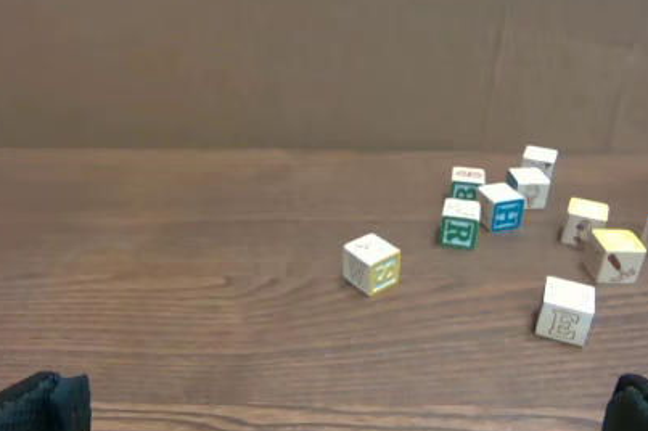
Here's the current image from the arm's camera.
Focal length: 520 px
Tell me the width of the white printed cube @ column 369, row 254 in the real world.
A) 0.049 meters
B) 0.247 meters
C) 0.144 meters
D) 0.084 meters
A
